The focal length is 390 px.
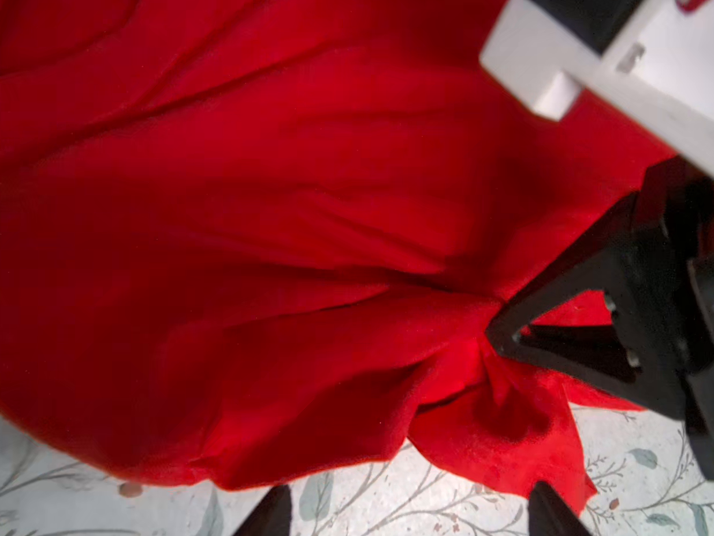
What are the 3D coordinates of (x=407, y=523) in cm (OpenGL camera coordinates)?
(2.5, -11.6, -18.3)

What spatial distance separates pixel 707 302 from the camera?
77mm

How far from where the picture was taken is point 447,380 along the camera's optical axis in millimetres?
167

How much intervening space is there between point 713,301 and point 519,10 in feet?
0.285

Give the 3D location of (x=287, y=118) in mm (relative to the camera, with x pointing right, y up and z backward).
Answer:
(-30, 62, -183)

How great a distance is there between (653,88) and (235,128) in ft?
0.503

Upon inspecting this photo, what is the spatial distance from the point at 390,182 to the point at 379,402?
9.9 cm

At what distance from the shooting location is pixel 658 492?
22.0 cm

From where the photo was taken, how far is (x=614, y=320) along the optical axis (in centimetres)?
11.8

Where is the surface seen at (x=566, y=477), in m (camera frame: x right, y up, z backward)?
(0.091, -0.084, -0.154)

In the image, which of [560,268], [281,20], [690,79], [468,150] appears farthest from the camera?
[468,150]

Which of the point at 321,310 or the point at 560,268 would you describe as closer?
the point at 560,268

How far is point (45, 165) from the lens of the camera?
159 mm

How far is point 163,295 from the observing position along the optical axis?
0.165m

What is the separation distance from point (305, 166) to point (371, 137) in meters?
0.036

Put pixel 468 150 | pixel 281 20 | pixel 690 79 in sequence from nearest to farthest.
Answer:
pixel 690 79
pixel 281 20
pixel 468 150

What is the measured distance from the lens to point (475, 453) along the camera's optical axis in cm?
15.5

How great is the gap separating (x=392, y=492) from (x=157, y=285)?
0.135m

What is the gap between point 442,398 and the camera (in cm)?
16.8

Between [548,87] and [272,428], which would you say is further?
[272,428]

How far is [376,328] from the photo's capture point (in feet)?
0.534

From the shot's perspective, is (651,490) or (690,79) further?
(651,490)

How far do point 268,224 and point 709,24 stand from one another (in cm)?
15.9
